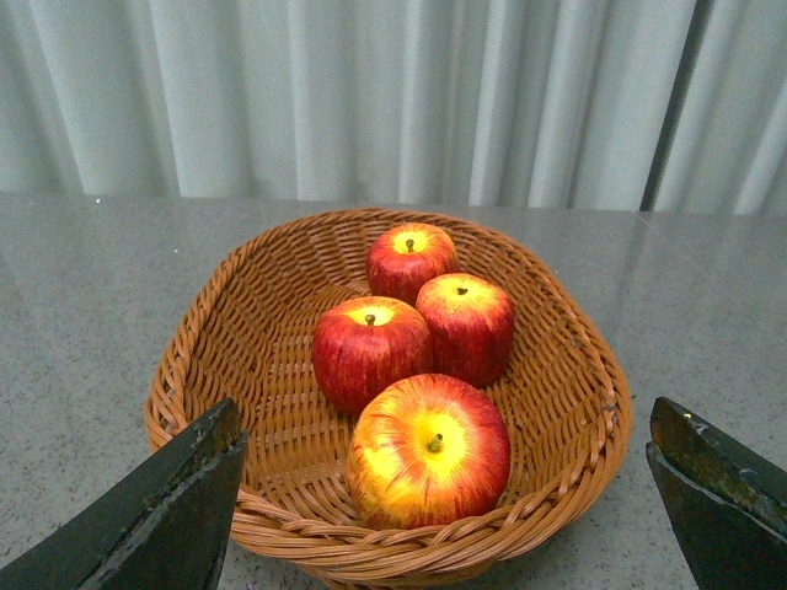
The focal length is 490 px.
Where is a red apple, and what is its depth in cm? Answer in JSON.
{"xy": [373, 341], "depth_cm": 26.0}
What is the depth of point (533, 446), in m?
0.269
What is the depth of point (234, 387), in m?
0.291
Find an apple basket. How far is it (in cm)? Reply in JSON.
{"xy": [239, 347], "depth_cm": 32.0}
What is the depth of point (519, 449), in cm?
27.5
